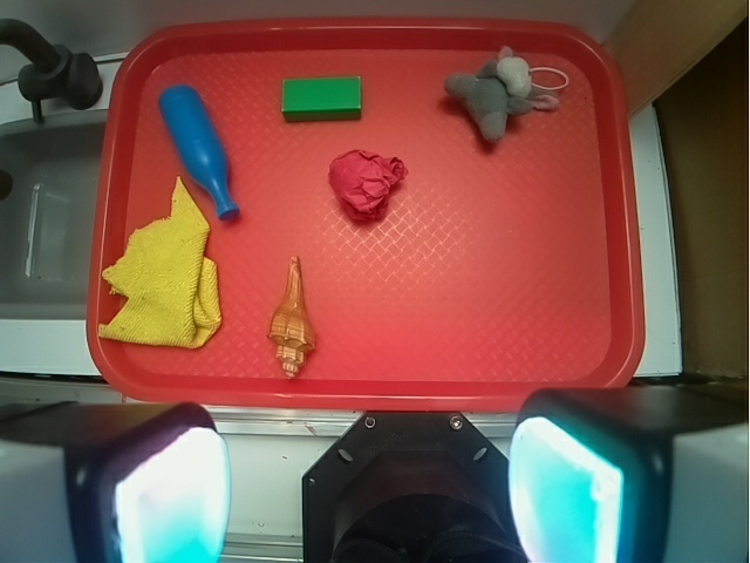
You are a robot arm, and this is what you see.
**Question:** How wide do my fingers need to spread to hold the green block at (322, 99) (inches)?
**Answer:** 1.4in.

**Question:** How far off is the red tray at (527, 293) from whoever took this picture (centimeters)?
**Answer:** 30.0cm.

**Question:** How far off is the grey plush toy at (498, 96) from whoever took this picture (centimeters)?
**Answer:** 28.1cm.

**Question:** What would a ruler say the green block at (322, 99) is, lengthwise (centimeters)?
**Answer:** 6.4cm.

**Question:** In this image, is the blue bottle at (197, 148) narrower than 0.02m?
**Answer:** No.

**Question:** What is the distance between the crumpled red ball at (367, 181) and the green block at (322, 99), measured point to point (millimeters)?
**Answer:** 92mm.

